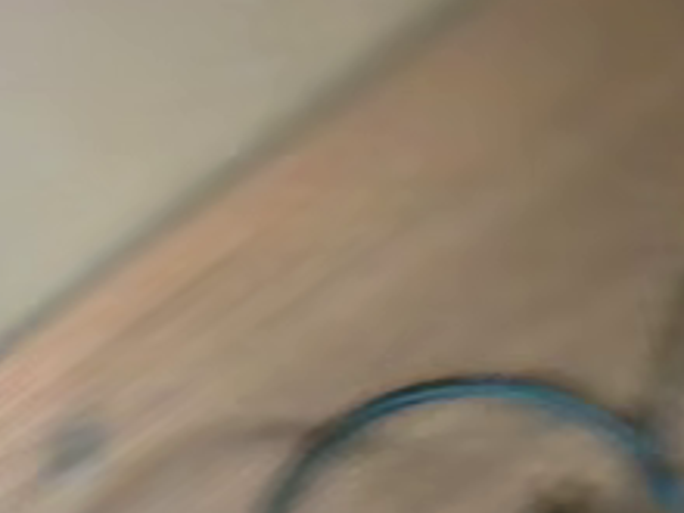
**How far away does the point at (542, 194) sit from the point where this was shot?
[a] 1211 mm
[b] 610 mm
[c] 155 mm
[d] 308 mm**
[d] 308 mm

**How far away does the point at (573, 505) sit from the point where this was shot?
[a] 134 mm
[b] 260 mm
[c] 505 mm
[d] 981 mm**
[b] 260 mm

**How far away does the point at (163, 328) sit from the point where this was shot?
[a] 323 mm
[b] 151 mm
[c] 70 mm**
[a] 323 mm

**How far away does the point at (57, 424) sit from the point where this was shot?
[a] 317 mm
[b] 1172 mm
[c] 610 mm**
[a] 317 mm

